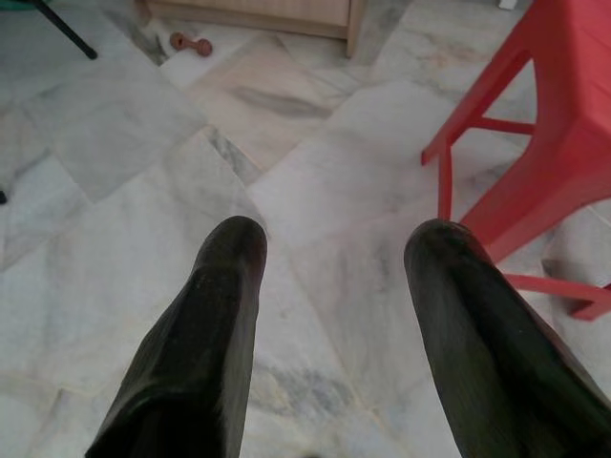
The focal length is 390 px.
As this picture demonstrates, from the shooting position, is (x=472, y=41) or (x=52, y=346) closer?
(x=52, y=346)

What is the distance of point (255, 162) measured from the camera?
88.2cm

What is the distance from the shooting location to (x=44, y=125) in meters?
0.929

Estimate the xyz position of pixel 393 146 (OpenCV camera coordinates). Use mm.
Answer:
(197, -196, 889)

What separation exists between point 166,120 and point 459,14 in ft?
2.686

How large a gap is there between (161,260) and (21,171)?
41.7cm

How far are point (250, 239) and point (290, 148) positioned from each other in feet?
2.699

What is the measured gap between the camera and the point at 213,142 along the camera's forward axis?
903mm

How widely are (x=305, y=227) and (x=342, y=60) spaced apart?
1.521ft

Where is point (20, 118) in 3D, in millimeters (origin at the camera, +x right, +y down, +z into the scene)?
(-699, -277, 937)

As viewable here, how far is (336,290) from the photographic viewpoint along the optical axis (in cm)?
76.8

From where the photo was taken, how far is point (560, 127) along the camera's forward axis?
381mm

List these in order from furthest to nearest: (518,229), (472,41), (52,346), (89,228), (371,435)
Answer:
(472,41)
(89,228)
(52,346)
(371,435)
(518,229)

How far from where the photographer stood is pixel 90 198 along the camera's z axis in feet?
2.834

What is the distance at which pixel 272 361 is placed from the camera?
72.1 cm

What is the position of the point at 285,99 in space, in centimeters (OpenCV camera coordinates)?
(-5.3, -32.1, 94.0)

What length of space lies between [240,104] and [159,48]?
291mm

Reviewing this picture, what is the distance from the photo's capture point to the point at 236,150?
0.894 metres

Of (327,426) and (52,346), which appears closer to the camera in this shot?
(327,426)

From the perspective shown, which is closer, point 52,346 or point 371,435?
point 371,435

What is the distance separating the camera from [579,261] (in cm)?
78.1

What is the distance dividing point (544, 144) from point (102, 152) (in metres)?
0.886

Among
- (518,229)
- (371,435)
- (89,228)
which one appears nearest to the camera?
(518,229)
